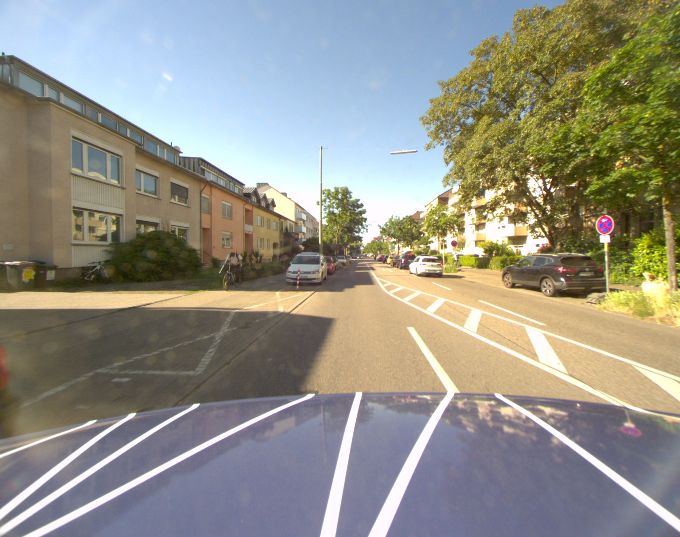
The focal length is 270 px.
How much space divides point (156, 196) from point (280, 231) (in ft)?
88.5

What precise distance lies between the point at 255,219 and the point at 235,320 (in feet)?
98.4

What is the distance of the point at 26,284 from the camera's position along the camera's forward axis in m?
10.8

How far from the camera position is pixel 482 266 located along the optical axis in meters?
26.0

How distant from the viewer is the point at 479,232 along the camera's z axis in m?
39.9

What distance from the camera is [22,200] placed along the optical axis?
465 inches

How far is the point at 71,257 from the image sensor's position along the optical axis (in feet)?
41.7

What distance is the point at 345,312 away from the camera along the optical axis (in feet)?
26.1

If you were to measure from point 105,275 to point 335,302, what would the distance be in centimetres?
1120

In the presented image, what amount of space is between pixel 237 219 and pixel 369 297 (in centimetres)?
2421

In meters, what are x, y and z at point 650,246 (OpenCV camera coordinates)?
(12.71, -0.89, 10.10)

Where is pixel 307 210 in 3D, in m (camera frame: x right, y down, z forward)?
(-6.62, -12.64, 59.35)

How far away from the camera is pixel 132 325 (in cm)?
672

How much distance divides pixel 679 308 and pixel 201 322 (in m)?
11.6

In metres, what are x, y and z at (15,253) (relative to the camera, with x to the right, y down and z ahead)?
(-12.68, -0.64, 11.70)

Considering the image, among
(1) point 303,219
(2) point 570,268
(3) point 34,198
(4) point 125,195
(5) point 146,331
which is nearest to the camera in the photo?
(5) point 146,331

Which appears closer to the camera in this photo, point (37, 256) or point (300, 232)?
point (37, 256)

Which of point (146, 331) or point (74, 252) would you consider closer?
point (146, 331)

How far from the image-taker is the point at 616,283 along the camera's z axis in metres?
11.6

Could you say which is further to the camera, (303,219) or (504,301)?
(303,219)

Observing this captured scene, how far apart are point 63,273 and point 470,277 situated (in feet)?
73.1

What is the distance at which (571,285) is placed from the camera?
8.64m

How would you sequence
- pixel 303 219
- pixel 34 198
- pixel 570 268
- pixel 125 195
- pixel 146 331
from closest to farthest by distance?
pixel 146 331
pixel 570 268
pixel 34 198
pixel 125 195
pixel 303 219
